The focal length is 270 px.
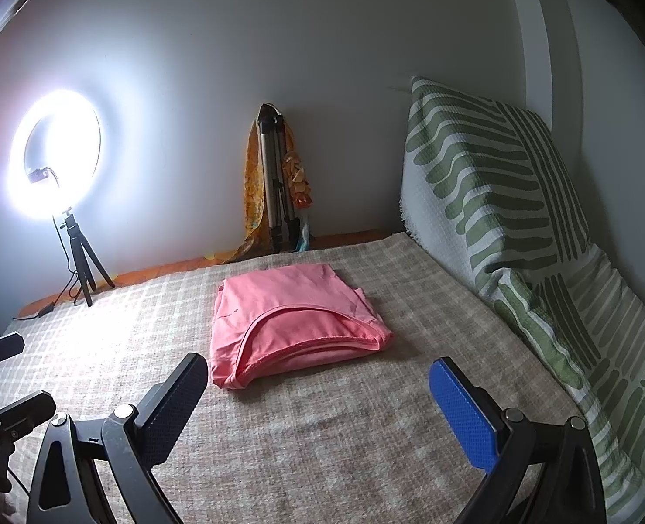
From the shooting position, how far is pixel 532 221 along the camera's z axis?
1.587 feet

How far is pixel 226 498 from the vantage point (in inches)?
6.57

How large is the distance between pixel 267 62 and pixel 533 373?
28.28 inches

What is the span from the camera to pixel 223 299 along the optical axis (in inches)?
16.16

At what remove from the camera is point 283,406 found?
269 mm

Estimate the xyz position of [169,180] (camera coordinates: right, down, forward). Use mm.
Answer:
(-330, -182, 496)

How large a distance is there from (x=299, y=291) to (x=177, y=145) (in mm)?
399

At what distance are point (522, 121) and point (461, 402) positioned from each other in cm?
87.1

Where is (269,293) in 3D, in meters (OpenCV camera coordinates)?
(-0.081, 0.048, 0.401)

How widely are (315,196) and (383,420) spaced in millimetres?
490

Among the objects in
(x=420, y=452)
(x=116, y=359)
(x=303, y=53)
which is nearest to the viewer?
(x=420, y=452)

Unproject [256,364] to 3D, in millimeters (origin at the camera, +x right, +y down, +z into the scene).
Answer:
(-78, 121, 295)

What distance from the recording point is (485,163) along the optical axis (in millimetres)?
464

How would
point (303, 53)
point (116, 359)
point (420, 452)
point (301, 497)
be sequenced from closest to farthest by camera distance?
point (301, 497) → point (420, 452) → point (116, 359) → point (303, 53)

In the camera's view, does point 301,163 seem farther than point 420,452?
Yes

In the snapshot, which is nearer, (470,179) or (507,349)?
(507,349)

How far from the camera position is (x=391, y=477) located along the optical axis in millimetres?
191

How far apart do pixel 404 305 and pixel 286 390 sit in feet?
0.773

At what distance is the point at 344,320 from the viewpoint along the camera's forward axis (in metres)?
0.364

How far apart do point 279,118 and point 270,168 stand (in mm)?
102

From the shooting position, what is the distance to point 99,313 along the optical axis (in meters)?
0.411

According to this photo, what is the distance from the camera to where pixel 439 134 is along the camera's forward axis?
1.667ft

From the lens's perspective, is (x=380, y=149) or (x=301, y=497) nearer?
(x=301, y=497)
